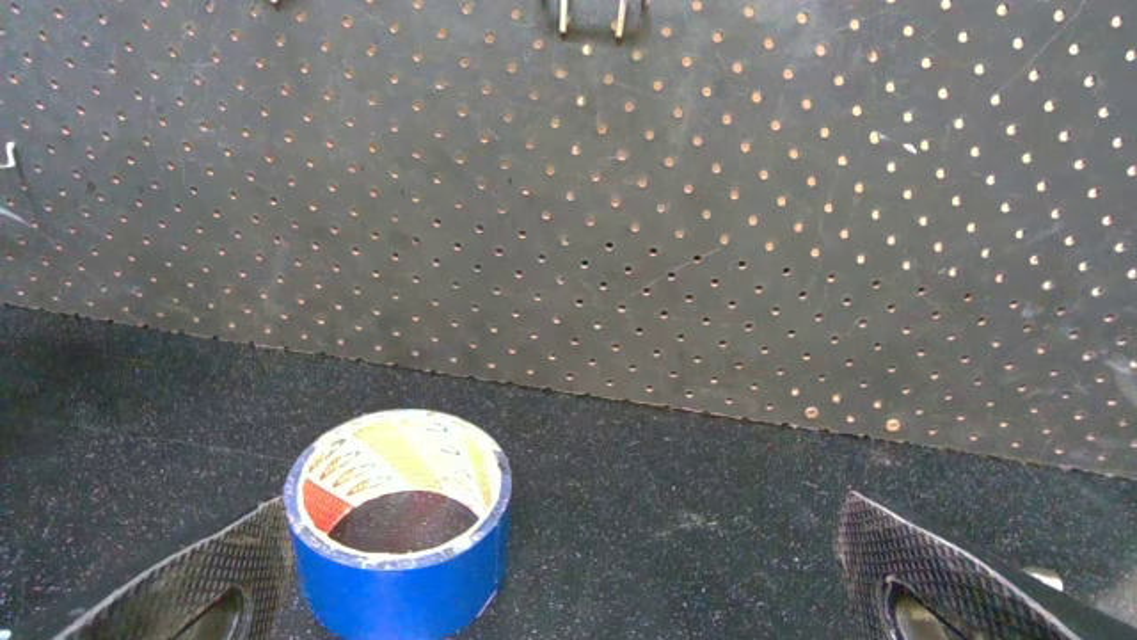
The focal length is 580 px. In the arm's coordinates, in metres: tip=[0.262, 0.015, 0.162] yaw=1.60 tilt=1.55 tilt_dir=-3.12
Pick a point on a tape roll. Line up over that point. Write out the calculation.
Tape roll: pixel (400, 521)
Spot straight below the gripper: below the image
Error right in the image ≈ -0.067 m
Error up in the image ≈ 0.126 m
Image right, in the arm's axes = (cos(yaw), sin(yaw)) = (cos(1.60), sin(1.60)) = (-0.029, 1.000)
Image up, in the arm's axes = (-sin(yaw), cos(yaw)) = (-1.000, -0.029)
Move = error right * image right + error up * image up = -0.067 * (-0.029, 1.000) + 0.126 * (-1.000, -0.029) = (-0.124, -0.071) m
Goal = tip + move = (0.262, 0.015) + (-0.124, -0.071) = (0.138, -0.056) m
Length of the move = sqrt((-0.124)^2 + (-0.071)^2) = 0.143 m
Lined up to begin with (within 0.02 m)? 0.143 >= 0.02, so no
